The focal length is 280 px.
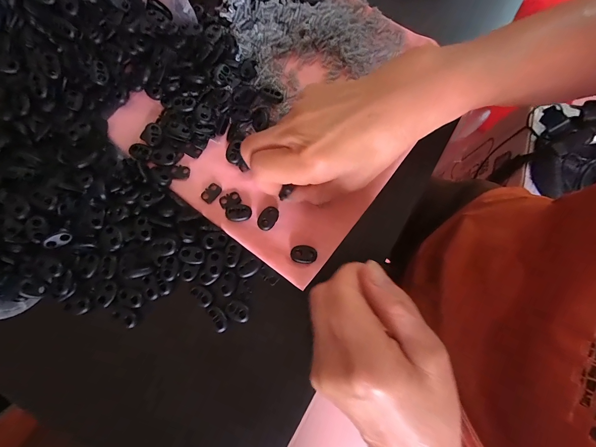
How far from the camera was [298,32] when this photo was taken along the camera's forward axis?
0.275 m

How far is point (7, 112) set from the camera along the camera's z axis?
247 millimetres

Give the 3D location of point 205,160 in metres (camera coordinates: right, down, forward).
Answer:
(-0.084, -0.057, 0.257)

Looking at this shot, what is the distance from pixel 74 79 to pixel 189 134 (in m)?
0.112

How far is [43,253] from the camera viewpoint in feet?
0.748

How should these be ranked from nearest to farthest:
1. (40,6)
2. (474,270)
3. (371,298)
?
(371,298), (40,6), (474,270)

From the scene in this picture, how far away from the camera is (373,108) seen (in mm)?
181

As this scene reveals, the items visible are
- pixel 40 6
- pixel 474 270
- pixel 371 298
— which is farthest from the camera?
pixel 474 270

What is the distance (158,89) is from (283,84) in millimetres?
112

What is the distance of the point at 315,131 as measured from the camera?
183 millimetres

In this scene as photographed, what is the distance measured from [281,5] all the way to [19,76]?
240 mm

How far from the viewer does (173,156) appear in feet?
0.830

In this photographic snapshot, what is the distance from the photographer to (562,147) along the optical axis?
22.04 inches

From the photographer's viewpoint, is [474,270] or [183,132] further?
[474,270]

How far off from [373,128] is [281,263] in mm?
125

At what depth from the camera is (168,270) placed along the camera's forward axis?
0.754 feet

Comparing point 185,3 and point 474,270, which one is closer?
point 185,3

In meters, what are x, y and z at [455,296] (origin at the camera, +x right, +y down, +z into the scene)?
(0.170, 0.079, 0.308)

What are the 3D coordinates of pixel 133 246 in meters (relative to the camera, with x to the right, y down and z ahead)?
(-0.139, 0.020, 0.240)

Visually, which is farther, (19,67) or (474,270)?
(474,270)

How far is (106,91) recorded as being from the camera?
257 millimetres

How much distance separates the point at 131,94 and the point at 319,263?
23.0 centimetres

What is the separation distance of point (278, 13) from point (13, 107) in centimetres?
25.2
